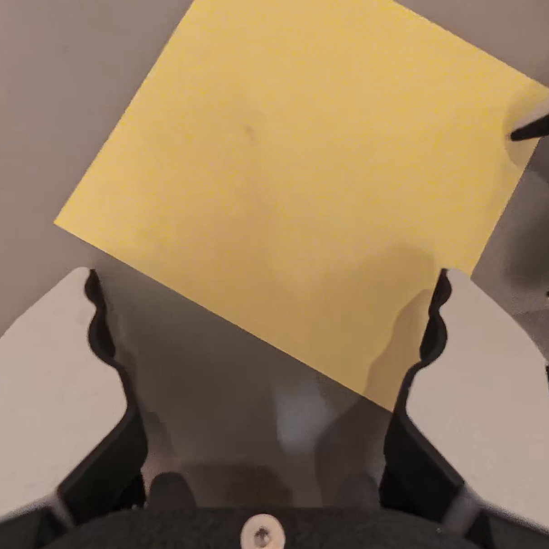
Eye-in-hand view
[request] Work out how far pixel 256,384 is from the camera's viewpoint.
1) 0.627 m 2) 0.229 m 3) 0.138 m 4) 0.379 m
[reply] 3
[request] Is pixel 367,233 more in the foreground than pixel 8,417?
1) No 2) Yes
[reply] 1
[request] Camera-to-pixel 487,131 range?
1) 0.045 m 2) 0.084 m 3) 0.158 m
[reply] 3
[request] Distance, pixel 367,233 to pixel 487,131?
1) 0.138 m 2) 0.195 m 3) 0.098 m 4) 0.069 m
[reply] 4
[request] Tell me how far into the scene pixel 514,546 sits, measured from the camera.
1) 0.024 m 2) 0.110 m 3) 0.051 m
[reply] 3
